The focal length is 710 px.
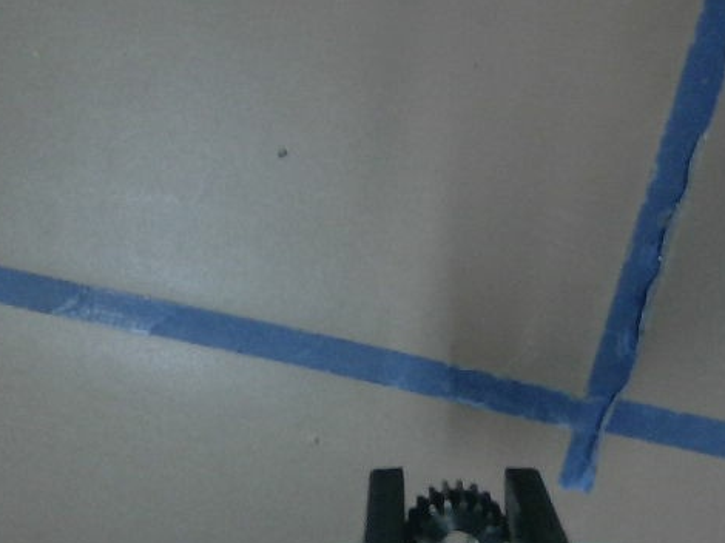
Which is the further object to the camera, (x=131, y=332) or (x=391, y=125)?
(x=131, y=332)

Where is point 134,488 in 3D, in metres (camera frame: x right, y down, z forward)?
(-0.063, 0.060, 0.203)

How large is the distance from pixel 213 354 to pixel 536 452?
0.09 meters

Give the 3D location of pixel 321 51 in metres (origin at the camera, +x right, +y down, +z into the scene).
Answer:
(-0.010, -0.052, 0.168)

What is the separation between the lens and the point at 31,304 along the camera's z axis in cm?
19.2

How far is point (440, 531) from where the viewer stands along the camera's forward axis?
14.4 centimetres

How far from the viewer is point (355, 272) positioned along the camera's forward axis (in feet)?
0.59

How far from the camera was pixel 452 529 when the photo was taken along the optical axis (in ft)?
0.47

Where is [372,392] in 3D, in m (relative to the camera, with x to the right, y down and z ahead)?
(0.003, 0.032, 0.189)

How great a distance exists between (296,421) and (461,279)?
0.193 feet

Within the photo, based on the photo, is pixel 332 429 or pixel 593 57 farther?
pixel 332 429

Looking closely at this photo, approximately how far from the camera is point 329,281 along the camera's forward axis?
18.2 centimetres

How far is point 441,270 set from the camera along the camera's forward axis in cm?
17.8

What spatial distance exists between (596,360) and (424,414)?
4.7cm

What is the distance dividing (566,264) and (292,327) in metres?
0.07

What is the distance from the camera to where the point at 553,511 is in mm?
135

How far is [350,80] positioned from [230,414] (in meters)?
0.09

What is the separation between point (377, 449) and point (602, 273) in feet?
0.25

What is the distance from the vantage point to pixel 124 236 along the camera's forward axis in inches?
7.28

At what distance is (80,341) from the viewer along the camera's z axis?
0.635 feet

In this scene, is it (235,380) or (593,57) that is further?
(235,380)
